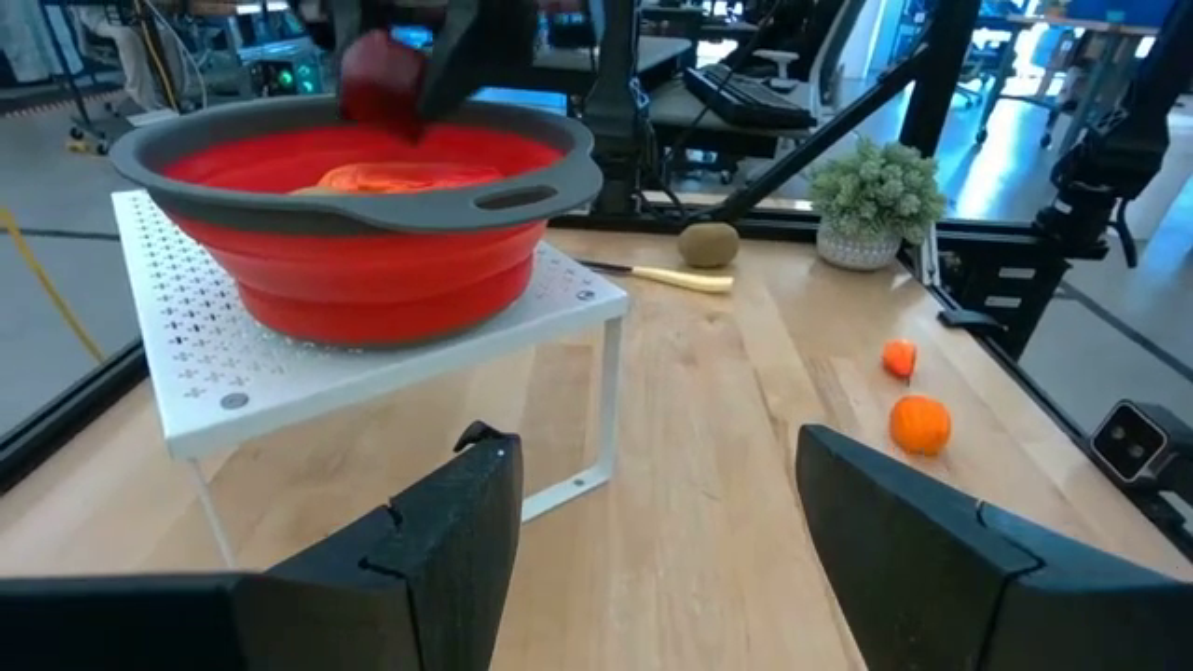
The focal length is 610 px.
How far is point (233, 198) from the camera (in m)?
0.194
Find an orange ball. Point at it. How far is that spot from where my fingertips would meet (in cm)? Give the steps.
Where the fingertips would meet: pixel (657, 446), depth ≈ 11.0 cm
Orange ball: pixel (921, 425), depth ≈ 42.7 cm
Forward = object depth − fingertip depth = 42.7 − 11.0 = 31.7 cm
Right of the fingertips ≈ 21.8 cm
Down from the fingertips ≈ 4.1 cm
Total distance = √(forward² + right² + down²) = √(31.7² + 21.8² + 4.1²) = 38.7 cm
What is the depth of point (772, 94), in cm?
116.5
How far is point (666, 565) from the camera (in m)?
0.341
